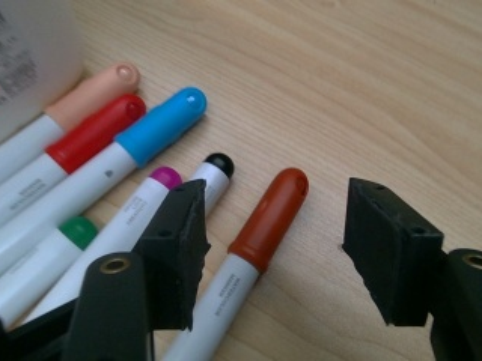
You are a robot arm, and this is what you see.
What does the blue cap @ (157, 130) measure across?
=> 0.7 inches
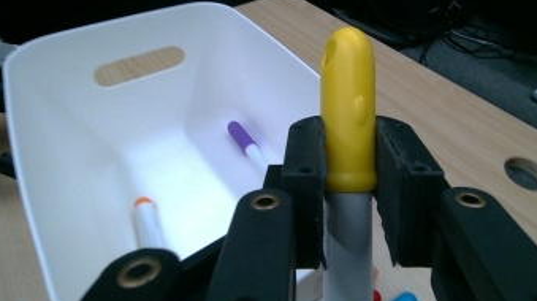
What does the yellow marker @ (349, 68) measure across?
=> 0.6 inches
